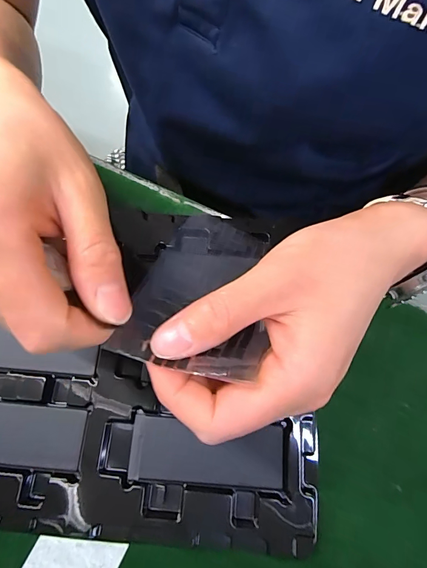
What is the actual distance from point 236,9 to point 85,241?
0.136m

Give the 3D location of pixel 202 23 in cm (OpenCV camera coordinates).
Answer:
(-0.6, -13.9, 18.9)

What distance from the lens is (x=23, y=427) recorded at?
0.236 meters

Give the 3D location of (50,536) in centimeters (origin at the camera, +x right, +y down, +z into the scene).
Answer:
(-9.9, 15.3, 21.5)

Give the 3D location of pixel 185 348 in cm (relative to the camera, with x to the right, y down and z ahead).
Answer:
(-1.1, 2.6, 14.1)

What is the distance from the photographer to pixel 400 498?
22.0 cm

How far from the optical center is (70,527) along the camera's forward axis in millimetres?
215

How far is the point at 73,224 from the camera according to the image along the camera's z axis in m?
0.139

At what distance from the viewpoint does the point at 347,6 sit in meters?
0.147

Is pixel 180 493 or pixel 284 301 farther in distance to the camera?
pixel 180 493

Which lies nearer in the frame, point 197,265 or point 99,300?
point 99,300

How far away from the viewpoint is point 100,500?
0.707ft

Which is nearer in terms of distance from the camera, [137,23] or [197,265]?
[137,23]

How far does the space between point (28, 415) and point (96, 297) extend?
0.504 feet

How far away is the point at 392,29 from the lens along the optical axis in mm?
146

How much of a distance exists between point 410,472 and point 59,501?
22.0 cm

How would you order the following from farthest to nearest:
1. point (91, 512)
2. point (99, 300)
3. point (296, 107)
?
point (91, 512), point (296, 107), point (99, 300)

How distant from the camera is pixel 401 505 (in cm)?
21.9

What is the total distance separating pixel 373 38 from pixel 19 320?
0.180 metres

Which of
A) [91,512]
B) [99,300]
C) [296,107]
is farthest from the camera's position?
[91,512]

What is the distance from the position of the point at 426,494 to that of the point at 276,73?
263 millimetres

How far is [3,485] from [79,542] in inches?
2.29

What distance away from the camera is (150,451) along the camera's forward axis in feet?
0.739
